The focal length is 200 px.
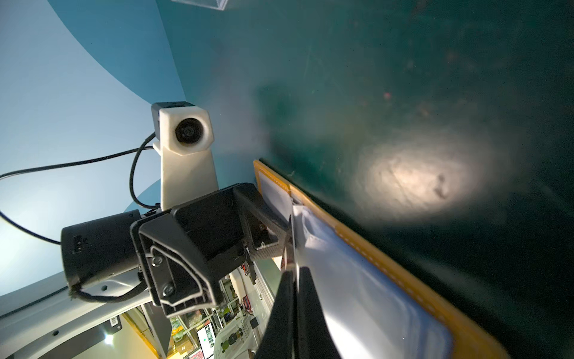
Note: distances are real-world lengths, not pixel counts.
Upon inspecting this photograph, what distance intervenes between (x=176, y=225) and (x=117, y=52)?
58.4 centimetres

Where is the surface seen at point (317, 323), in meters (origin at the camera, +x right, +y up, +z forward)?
(0.009, -0.047, 0.064)

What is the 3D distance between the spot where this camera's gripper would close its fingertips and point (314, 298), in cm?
2.4

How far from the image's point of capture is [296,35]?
8.3cm

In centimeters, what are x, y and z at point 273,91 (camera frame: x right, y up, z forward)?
(-0.8, 3.8, 11.4)

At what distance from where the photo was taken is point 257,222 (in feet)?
0.549

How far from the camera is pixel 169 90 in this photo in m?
0.571

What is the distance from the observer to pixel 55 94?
1.535 ft

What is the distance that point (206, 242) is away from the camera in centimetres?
16.3

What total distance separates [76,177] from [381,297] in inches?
29.94

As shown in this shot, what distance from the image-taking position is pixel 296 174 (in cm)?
12.0

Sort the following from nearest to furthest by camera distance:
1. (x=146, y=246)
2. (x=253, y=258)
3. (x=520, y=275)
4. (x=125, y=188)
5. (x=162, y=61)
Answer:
(x=520, y=275) < (x=146, y=246) < (x=253, y=258) < (x=162, y=61) < (x=125, y=188)

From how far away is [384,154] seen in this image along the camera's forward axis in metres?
0.064

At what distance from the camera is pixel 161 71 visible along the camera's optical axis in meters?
0.546

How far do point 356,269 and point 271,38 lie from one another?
107 millimetres

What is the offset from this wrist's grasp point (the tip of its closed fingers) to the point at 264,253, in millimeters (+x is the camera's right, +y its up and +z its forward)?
(-18, -14, 61)

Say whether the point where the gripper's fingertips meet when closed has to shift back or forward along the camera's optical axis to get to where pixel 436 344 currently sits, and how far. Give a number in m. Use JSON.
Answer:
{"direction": "back", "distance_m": 0.034}

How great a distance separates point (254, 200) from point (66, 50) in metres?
0.619

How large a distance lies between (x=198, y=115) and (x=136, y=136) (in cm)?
56.1

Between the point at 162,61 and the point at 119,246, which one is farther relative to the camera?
the point at 162,61

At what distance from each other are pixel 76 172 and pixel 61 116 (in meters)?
0.137

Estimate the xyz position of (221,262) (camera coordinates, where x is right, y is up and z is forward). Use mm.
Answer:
(-55, -75, 165)

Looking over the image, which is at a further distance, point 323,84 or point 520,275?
point 323,84

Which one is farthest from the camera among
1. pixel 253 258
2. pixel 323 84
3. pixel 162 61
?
pixel 162 61

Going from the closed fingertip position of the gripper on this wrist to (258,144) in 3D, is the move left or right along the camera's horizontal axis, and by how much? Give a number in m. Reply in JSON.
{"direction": "left", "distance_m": 0.023}

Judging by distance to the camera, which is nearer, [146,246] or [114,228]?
[146,246]

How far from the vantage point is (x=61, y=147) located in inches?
19.87
